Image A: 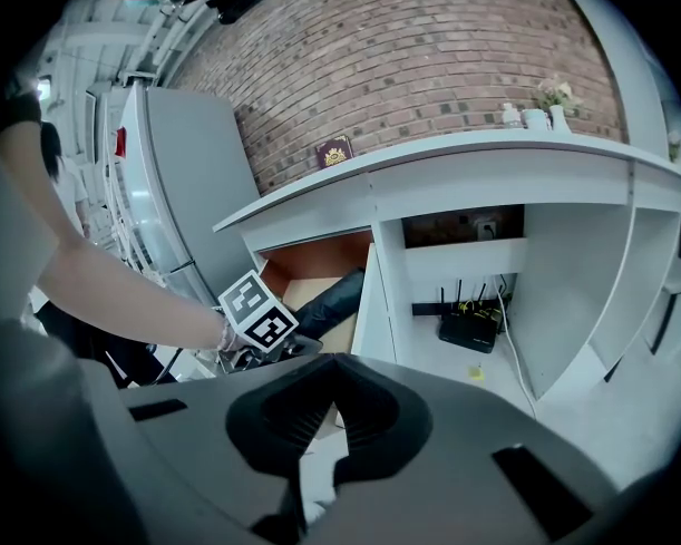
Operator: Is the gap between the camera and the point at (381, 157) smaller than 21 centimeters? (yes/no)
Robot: yes
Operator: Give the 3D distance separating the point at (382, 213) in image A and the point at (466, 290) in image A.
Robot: It's about 73.4 centimeters.
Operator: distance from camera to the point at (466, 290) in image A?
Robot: Depth: 70.6 centimeters.
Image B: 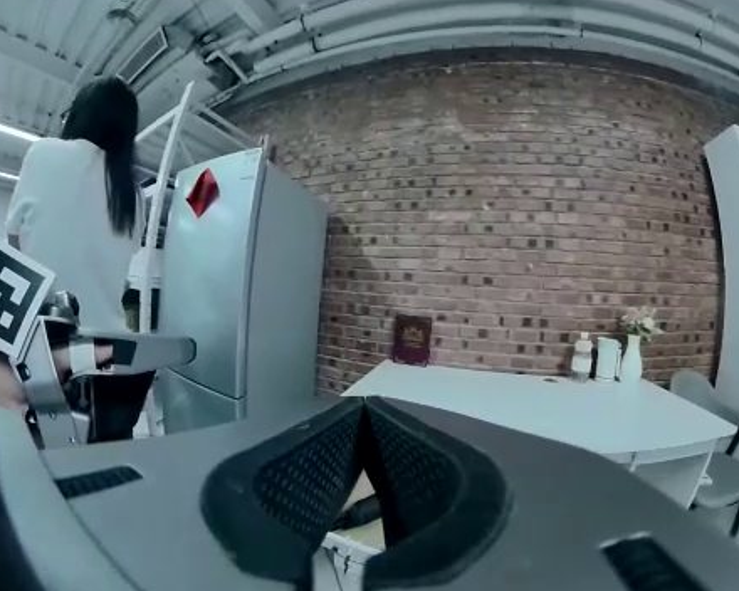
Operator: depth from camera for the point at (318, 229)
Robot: The depth is 117.2 centimeters.
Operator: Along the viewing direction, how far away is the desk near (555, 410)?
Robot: It's about 65.2 centimeters away.
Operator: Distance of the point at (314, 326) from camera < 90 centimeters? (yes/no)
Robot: no
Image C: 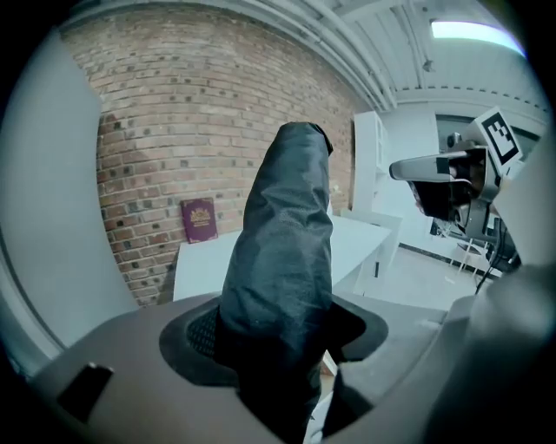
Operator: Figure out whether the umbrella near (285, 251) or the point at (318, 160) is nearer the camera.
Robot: The nearer one is the umbrella near (285, 251).
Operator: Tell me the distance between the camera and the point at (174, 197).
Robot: Estimated at 53.9 centimeters.
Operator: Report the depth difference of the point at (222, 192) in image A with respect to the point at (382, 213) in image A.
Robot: The point at (222, 192) in image A is farther by 38.7 centimeters.
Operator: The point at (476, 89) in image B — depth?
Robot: Roughly 103.4 centimeters from the viewpoint.
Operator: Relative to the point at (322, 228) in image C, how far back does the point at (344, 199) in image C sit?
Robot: It's 138.6 centimeters farther away.
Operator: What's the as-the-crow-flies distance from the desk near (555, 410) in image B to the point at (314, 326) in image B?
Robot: Straight line: 103.9 centimeters.
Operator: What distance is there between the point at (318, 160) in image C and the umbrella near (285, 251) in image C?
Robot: It comes to 8.4 centimeters.
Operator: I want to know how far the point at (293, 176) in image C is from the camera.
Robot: Around 9.7 centimeters.
